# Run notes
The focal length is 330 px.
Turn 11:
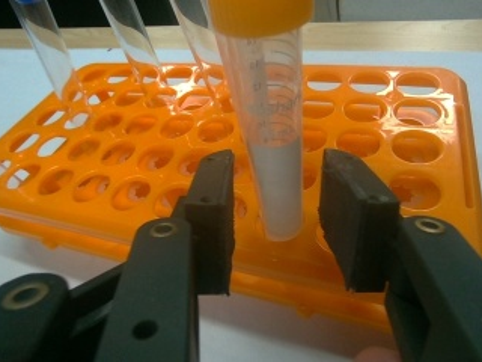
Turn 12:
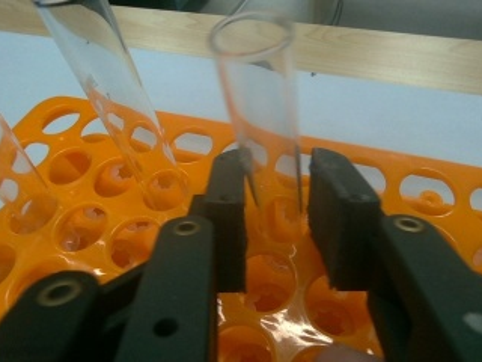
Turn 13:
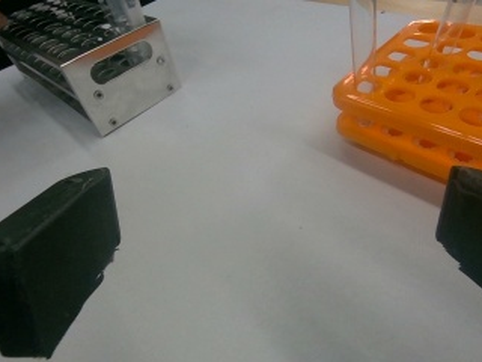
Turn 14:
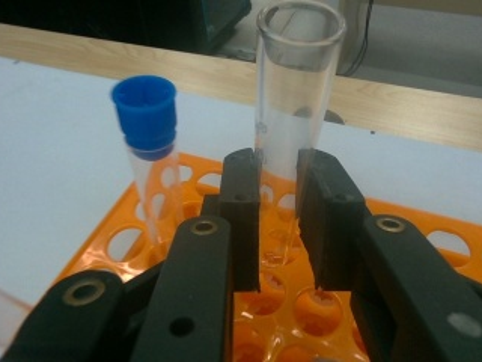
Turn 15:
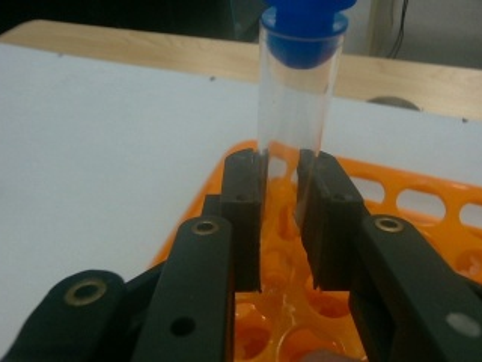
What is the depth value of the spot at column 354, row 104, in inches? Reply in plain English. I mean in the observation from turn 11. Looking through the camera, the spot at column 354, row 104 is about 6.2 inches away.
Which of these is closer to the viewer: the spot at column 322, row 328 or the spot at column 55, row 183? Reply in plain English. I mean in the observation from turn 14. The spot at column 322, row 328 and the spot at column 55, row 183 differ in depth, and the closer of them is the spot at column 322, row 328.
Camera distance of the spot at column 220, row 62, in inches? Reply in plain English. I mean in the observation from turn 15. Looking through the camera, the spot at column 220, row 62 is about 14.0 inches away.
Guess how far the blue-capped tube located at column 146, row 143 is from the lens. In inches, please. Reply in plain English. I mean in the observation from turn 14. Along the camera's viewing axis, the blue-capped tube located at column 146, row 143 is 3.5 inches out.
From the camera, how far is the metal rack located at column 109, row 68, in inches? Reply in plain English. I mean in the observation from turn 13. The metal rack located at column 109, row 68 sits 11.9 inches from the camera.
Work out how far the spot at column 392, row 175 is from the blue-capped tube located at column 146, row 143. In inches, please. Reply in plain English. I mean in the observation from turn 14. The actual distance between the spot at column 392, row 175 and the blue-capped tube located at column 146, row 143 is close to 7.4 inches.
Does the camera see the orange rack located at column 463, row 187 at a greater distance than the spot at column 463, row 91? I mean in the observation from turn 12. No
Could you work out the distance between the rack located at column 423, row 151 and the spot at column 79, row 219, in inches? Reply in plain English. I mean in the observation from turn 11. Going straight from the rack located at column 423, row 151 to the spot at column 79, row 219 covers 5.8 inches.
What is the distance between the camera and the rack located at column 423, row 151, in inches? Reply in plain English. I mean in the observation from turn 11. The rack located at column 423, row 151 lies at roughly 5.2 inches from the camera.
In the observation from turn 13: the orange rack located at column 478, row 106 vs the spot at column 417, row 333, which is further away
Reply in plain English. Depth comparison of the orange rack located at column 478, row 106 and the spot at column 417, row 333: the farther is the orange rack located at column 478, row 106.
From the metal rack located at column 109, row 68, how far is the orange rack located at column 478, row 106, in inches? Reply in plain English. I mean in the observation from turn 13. Going straight from the metal rack located at column 109, row 68 to the orange rack located at column 478, row 106 covers 11.4 inches.
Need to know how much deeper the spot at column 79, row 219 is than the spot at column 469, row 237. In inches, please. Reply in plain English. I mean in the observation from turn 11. Along the optical axis, the spot at column 79, row 219 lies beyond the spot at column 469, row 237 by 1.8 inches.
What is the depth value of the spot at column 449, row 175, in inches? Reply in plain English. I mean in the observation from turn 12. Relative to the camera, the spot at column 449, row 175 sits at a depth of 4.5 inches.
